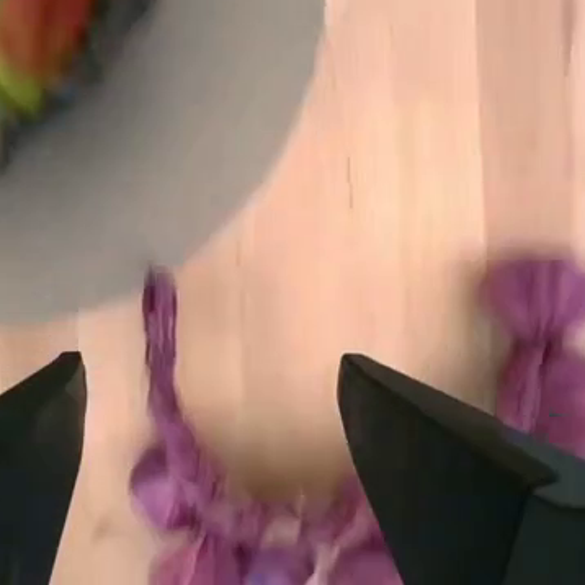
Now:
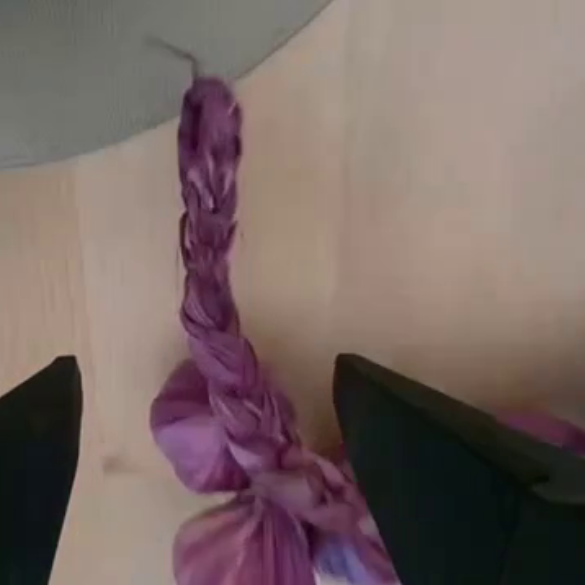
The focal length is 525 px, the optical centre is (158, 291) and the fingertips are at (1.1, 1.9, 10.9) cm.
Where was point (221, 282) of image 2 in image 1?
[171, 384]
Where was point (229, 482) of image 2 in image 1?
[184, 517]
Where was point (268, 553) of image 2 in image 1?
[211, 562]
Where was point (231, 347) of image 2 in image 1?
[182, 422]
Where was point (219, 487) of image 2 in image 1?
[178, 522]
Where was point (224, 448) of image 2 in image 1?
[179, 492]
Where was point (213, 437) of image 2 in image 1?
[171, 486]
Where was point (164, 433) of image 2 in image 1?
[139, 488]
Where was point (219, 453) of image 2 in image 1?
[176, 496]
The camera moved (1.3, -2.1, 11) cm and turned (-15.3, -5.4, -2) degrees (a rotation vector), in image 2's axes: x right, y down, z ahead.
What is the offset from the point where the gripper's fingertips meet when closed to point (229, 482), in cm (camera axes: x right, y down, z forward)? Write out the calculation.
Same point in image 1: (184, 517)
Lens distortion: small
Without the rotation = (184, 517) rotated by (15.3, 5.4, 2) degrees = (225, 367)
Disparity in y = 367 - 482 = -115 px
Pixels from centre = 367 - 291 = 76 px
Depth = (focal length * move down - pixels from centre * move ahead) / disparity = (525 * (-2.1) - 76 * 11) / (-115) = (-1102.5 - 836) / (-115) = -1938.5 / (-115) = 16.9 cm
Right of the camera = (x - centre x) * depth / focal length = (229 - 158) * 16.9 / 525 = 2.3 cm
Down from the camera = (y - centre y) * depth / focal length = (482 - 291) * 16.9 / 525 = 6.1 cm
From the fingertips = (right, down, depth) - fingertips = (2.3, 6.1, 16.9) - (1.1, 1.9, 10.9) = (1.2, 4.2, 6.0) cm
Between the fingers? no
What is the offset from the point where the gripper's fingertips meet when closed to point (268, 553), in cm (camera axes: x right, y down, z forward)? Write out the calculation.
Same point in image 1: (211, 562)
Lens distortion: small
Without the rotation = (211, 562) rotated by (15.3, 5.4, 2) degrees = (248, 407)
Disparity in y = 407 - 553 = -146 px
Pixels from centre = 407 - 291 = 116 px
Depth = (focal length * move down - pixels from centre * move ahead) / disparity = (525 * (-2.1) - 116 * 11) / (-146) = (-1102.5 - 1276) / (-146) = -2378.5 / (-146) = 16.3 cm
Right of the camera = (x - centre x) * depth / focal length = (268 - 158) * 16.3 / 525 = 3.4 cm
Down from the camera = (y - centre y) * depth / focal length = (553 - 291) * 16.3 / 525 = 8.1 cm
From the fingertips = (right, down, depth) - fingertips = (3.4, 8.1, 16.3) - (1.1, 1.9, 10.9) = (2.3, 6.2, 5.4) cm
Between the fingers? no
